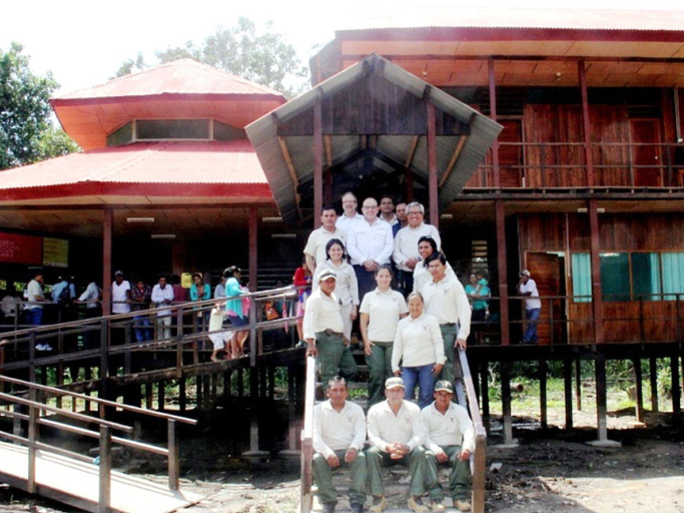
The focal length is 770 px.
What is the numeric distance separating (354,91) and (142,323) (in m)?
7.22

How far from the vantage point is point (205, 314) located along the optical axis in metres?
14.9

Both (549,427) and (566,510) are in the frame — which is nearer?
(566,510)

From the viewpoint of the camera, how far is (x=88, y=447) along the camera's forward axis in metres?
14.2

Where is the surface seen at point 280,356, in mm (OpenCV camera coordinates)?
(-947, 1545, 11928)

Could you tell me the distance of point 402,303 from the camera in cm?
818

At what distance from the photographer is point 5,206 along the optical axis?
575 inches

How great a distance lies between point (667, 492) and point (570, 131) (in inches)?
348

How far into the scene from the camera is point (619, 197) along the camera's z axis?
48.9 ft

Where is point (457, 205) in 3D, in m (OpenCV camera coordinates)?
(2.31, -1.02, 15.42)

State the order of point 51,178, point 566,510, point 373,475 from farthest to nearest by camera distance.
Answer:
point 51,178 > point 566,510 > point 373,475

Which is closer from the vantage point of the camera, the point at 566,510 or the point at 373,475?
the point at 373,475

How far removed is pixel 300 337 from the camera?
10.8 meters

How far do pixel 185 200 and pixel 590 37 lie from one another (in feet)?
27.0

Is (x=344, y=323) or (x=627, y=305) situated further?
(x=627, y=305)

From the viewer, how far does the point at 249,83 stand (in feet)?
62.0

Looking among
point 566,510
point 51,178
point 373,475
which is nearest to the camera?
point 373,475

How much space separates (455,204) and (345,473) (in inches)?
302

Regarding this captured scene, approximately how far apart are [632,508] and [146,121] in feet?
43.9

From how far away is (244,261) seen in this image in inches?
744

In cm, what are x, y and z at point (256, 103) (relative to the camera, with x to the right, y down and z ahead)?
(-191, -344, 1731)

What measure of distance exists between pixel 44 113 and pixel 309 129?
24853mm

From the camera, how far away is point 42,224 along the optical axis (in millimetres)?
16507
